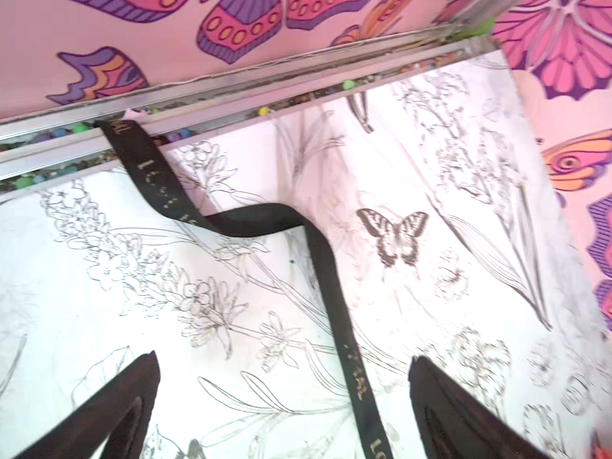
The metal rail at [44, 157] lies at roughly 15.5cm from the camera.
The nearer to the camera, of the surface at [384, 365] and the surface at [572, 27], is the surface at [384, 365].
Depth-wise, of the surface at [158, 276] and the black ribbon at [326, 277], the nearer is the surface at [158, 276].
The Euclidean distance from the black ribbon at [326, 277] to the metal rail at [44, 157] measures 21.7cm.
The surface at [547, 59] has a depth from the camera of 38.8cm.
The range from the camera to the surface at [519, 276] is 34.5cm.
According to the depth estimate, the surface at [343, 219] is 23.6cm from the camera.
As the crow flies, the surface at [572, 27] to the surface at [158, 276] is 55.1cm.
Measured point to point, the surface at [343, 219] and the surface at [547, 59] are 39.9cm apart.
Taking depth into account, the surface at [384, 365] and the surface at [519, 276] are 22.6cm apart.
